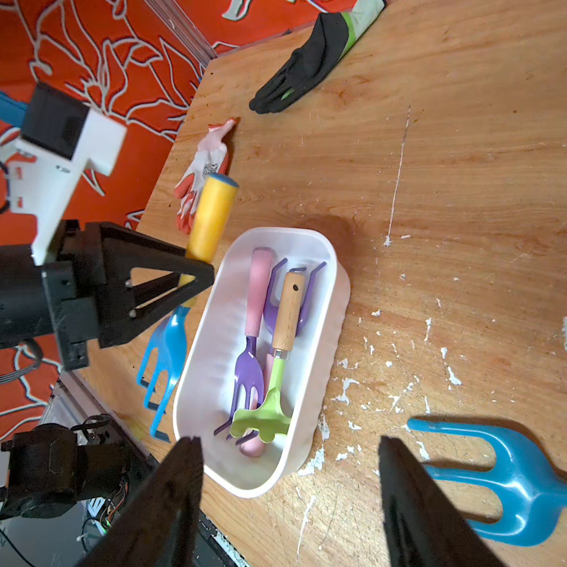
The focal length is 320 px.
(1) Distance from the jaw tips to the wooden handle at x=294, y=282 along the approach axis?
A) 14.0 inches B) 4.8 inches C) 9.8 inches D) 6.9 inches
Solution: C) 9.8 inches
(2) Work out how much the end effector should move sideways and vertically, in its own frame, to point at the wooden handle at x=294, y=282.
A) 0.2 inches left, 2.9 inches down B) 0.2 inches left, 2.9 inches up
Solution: A) 0.2 inches left, 2.9 inches down
